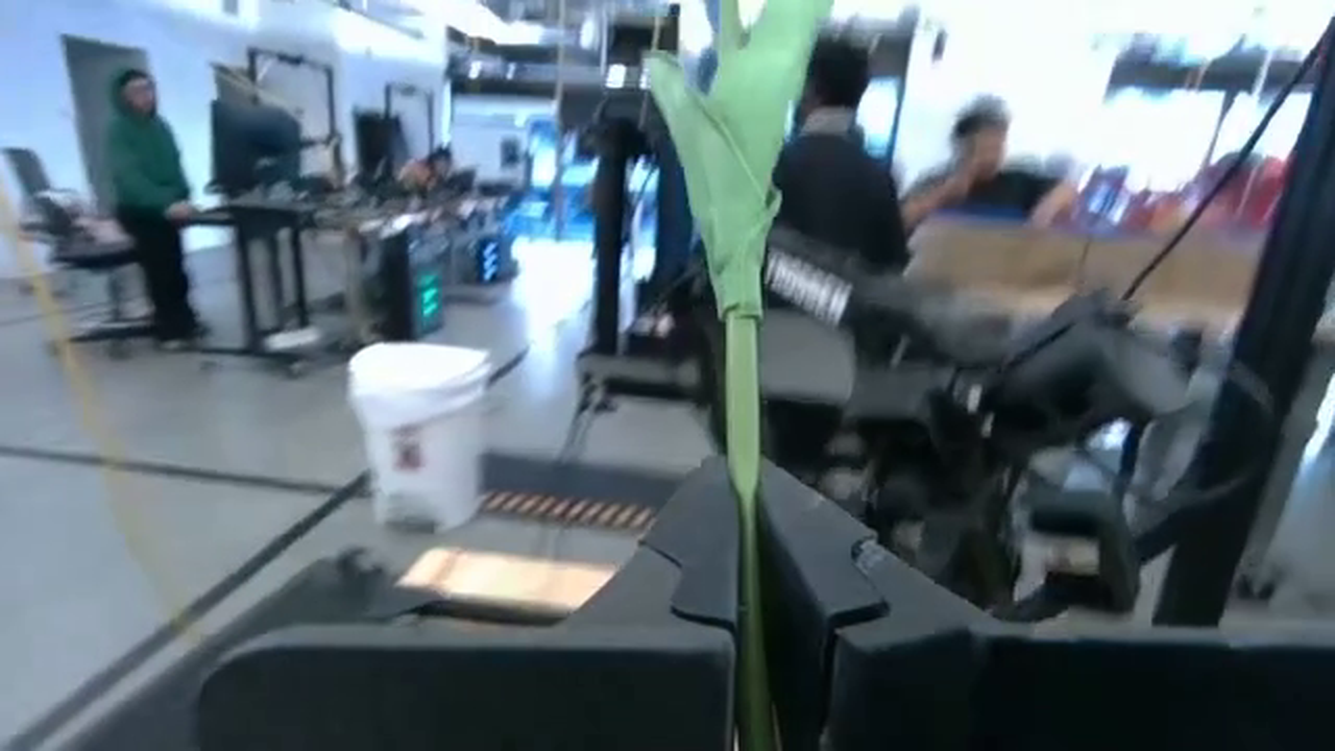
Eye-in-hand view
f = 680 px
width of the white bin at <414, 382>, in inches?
Around 17.1 inches

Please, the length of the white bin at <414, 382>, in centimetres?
Around 67.9 centimetres

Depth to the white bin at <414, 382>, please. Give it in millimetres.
Around 2378 millimetres

